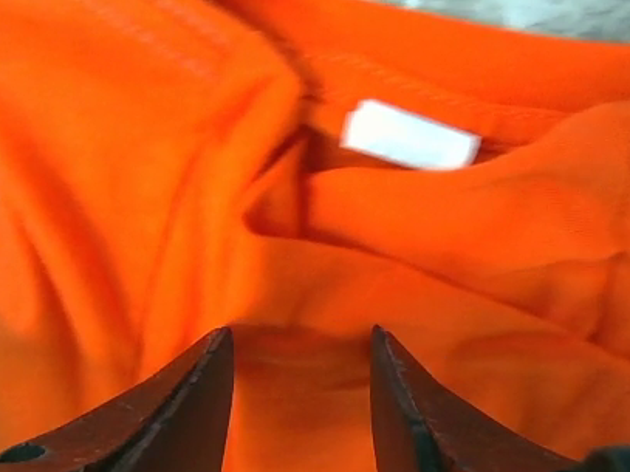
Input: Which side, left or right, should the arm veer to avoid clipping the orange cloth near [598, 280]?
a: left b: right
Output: a
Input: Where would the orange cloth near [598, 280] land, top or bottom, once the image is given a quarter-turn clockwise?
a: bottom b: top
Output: a
